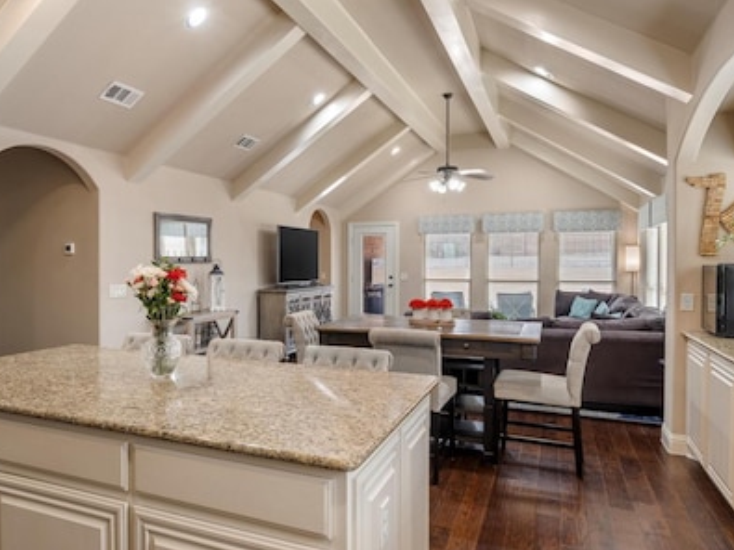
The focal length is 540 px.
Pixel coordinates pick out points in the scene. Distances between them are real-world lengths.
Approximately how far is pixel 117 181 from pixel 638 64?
428cm

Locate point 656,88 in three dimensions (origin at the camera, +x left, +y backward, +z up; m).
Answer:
(-1.75, -3.58, 1.15)

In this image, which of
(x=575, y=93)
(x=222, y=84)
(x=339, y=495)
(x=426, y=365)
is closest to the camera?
(x=339, y=495)

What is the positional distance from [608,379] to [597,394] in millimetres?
170

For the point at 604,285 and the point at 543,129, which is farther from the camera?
the point at 604,285

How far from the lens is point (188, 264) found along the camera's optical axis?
19.6ft

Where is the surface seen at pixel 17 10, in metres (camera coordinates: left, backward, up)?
(2.00, -2.85, 1.52)

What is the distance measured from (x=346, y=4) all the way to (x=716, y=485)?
13.3 ft

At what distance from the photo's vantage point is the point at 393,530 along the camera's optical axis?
1.80 metres

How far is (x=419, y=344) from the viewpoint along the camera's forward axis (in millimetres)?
3603

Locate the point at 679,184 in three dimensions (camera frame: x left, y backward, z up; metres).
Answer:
(-2.13, -4.07, 0.63)

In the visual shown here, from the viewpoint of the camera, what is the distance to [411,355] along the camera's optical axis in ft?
12.0

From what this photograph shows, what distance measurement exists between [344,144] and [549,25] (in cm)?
443

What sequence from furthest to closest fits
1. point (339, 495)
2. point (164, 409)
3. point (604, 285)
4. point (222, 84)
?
point (604, 285) > point (222, 84) > point (164, 409) > point (339, 495)

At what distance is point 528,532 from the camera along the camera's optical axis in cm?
300

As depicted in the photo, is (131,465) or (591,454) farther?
(591,454)

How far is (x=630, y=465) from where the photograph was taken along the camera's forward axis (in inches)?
157

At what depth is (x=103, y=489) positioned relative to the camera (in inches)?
65.1

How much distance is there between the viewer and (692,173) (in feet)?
13.3

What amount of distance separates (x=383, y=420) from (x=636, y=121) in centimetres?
452

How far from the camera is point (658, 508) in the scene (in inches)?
131

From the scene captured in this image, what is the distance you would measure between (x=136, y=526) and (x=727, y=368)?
3124 mm

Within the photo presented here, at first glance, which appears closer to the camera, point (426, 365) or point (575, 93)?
point (426, 365)
